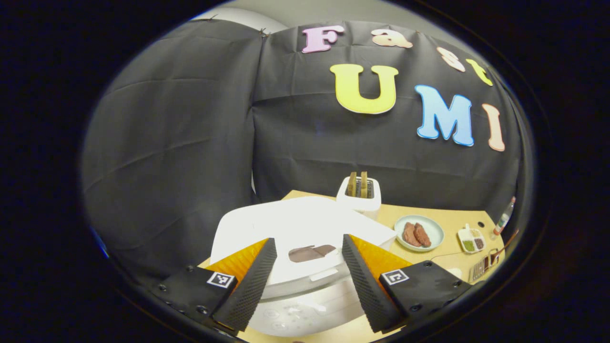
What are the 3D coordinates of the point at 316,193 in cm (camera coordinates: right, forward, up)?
(6.6, 88.0, -13.2)

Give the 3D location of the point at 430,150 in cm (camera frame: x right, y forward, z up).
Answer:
(60.4, 54.2, 12.6)

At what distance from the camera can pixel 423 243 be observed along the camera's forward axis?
1.128ft

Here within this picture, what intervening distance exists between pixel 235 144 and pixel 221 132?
0.13 metres

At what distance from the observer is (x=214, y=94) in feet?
2.06

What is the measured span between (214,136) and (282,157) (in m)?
0.43

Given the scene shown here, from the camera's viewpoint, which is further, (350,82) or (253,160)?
(253,160)

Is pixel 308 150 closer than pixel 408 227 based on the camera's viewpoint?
No

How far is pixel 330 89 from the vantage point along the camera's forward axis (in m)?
0.67

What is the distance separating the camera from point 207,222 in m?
0.75

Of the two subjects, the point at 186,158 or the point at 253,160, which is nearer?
the point at 186,158

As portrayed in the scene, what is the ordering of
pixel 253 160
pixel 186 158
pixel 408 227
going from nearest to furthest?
pixel 408 227
pixel 186 158
pixel 253 160

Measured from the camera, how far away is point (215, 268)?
0.232ft

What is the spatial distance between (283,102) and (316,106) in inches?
8.39

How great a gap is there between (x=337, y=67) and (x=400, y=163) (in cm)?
65.7

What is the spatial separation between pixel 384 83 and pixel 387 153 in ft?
1.32

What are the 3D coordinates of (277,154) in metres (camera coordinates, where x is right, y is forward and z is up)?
(-0.166, 0.902, 0.135)

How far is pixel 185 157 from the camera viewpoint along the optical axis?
591mm

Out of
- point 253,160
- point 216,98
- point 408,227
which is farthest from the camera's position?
point 253,160

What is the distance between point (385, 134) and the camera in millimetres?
630

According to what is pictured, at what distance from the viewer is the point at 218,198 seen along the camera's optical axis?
0.81 m

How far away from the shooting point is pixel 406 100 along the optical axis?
53.1 centimetres

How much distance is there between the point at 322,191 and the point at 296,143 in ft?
1.13
